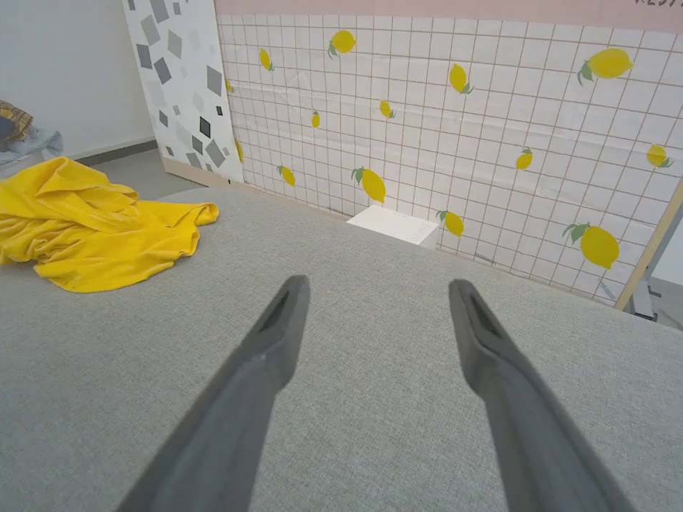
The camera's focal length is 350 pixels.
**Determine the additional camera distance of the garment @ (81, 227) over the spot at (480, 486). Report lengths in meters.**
0.192

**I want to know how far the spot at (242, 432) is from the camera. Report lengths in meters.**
0.069

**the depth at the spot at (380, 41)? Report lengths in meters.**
0.819

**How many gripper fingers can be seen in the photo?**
There are two gripper fingers.

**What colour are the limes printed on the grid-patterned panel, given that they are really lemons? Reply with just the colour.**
Yellow

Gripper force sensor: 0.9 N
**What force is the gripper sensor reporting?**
0.9 N

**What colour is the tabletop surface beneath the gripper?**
Grey

